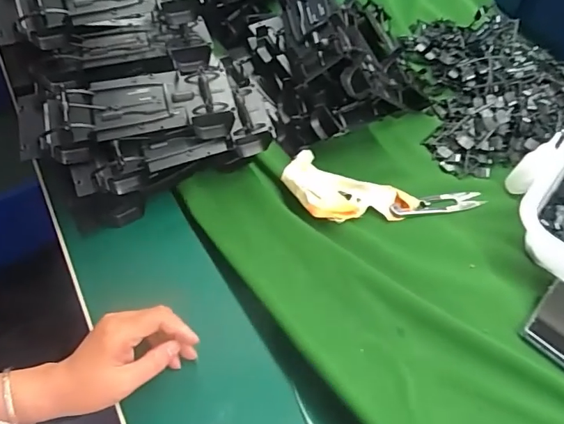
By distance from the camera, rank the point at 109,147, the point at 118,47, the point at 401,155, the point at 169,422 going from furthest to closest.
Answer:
the point at 401,155 → the point at 118,47 → the point at 109,147 → the point at 169,422

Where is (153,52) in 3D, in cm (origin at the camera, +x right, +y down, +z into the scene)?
(-13.0, -16.1, 46.0)

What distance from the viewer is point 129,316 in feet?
1.17

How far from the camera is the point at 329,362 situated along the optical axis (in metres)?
0.38

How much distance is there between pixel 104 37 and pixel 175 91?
106 millimetres

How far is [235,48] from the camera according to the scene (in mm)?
611

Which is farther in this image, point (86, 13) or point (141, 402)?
point (86, 13)

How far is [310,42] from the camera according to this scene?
47.7 centimetres

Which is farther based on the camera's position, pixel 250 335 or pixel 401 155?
pixel 401 155

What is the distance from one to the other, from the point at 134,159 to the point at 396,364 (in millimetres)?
295

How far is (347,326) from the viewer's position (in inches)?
15.63

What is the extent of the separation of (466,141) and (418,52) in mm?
159

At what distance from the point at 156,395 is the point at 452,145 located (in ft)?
1.30

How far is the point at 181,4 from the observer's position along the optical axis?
18.40 inches

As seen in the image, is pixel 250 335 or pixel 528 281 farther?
pixel 528 281

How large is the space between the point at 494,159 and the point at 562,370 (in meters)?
0.23

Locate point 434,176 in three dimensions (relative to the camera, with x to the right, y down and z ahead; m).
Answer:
(0.170, -0.040, 0.507)

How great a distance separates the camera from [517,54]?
59.1 cm

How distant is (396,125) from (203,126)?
239 millimetres

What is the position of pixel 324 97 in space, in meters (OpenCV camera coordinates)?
(0.046, -0.122, 0.488)

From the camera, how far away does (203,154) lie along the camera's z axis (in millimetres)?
441

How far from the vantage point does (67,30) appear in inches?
17.28

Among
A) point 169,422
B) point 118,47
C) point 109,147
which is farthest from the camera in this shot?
point 118,47
